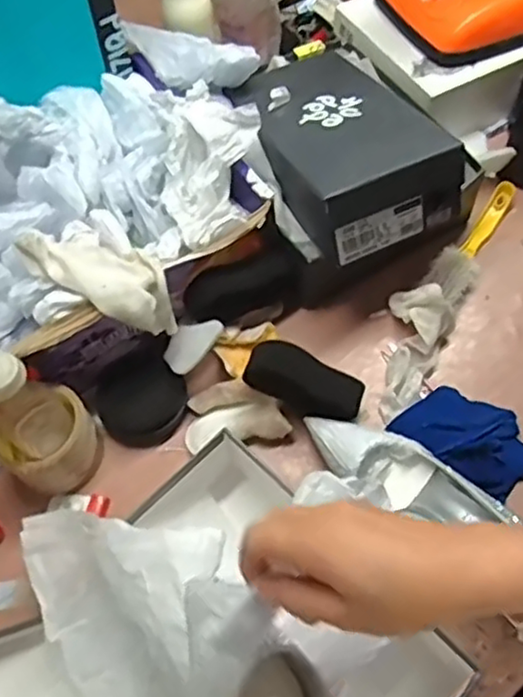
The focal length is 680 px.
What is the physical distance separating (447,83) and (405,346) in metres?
0.361

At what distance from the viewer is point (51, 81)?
2.548 ft

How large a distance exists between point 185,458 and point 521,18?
0.710 m

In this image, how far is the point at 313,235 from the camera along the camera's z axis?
757 mm

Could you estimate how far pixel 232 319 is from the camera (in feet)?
2.605

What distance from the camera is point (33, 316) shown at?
66.7cm

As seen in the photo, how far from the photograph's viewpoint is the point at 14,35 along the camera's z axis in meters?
0.728

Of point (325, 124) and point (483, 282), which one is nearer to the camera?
point (325, 124)

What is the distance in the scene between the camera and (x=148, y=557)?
0.552 m

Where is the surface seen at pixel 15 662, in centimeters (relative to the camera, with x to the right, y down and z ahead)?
(-22.2, 28.4, 65.2)

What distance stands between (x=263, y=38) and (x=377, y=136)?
32.2 cm

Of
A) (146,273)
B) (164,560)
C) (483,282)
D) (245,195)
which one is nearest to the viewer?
(164,560)

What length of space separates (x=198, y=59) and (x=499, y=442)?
1.752 feet

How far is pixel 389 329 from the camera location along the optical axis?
78.5 cm

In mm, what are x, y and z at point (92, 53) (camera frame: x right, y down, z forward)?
(-191, -336, 771)

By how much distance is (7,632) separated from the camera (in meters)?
0.658

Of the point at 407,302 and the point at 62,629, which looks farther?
the point at 407,302

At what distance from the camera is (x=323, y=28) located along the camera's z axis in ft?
3.250

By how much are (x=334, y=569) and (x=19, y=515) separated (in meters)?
0.451

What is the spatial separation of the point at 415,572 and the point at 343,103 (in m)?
0.561

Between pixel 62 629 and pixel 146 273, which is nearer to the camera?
pixel 62 629

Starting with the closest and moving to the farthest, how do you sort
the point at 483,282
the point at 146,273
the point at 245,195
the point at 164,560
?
1. the point at 164,560
2. the point at 146,273
3. the point at 245,195
4. the point at 483,282

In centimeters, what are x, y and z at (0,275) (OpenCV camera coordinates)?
(-24.9, -7.1, 66.8)
